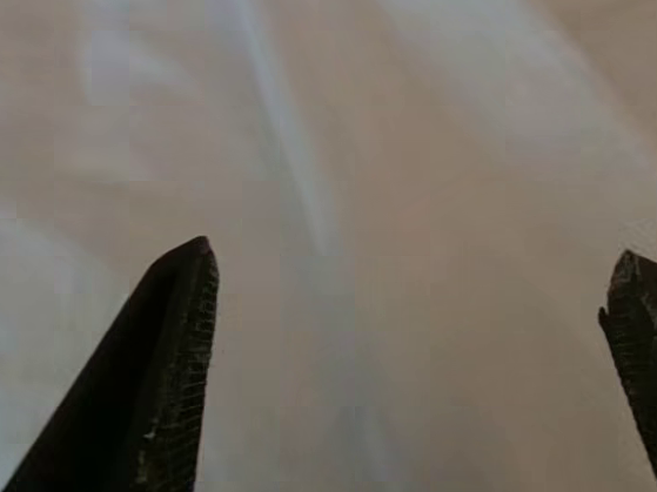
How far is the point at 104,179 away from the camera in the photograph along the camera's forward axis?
0.655 ft

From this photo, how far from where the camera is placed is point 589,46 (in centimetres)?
27.6

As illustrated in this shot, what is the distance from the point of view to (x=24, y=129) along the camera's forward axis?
212 millimetres

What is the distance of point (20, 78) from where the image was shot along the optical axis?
226 mm

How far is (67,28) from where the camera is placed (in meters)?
0.235

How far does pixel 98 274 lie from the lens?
7.38 inches

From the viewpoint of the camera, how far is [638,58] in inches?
10.60

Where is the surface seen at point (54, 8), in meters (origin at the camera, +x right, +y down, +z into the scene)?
(-0.083, -0.072, 0.242)

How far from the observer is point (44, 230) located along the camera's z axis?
193mm

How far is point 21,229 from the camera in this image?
19.4 centimetres
